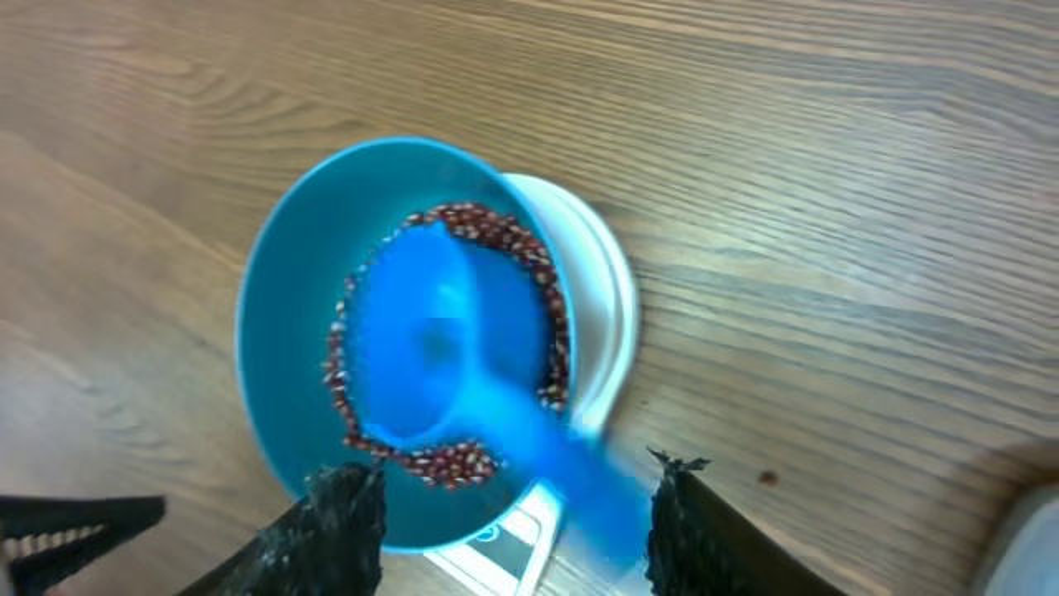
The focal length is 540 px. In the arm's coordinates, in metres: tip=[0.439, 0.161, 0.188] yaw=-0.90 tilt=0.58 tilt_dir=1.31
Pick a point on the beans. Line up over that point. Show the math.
Beans: pixel (480, 224)
Going straight down, the gripper lands at: (665, 375)
Error right in the image ≈ -0.080 m
Error up in the image ≈ 0.073 m
Image right, in the arm's axes = (cos(yaw), sin(yaw)) = (cos(-0.90), sin(-0.90)) = (0.622, -0.783)
Image up, in the arm's axes = (-sin(yaw), cos(yaw)) = (0.783, 0.622)
Move = error right × image right + error up × image up = -0.080 × (0.622, -0.783) + 0.073 × (0.783, 0.622) = (0.007, 0.108) m
Target = tip + move = (0.439, 0.161) + (0.007, 0.108) = (0.446, 0.269) m
Distance to move = √(0.007² + 0.108²) = 0.108 m
Lined up before the move (within 0.02 m)? 0.108 ≥ 0.02, so no
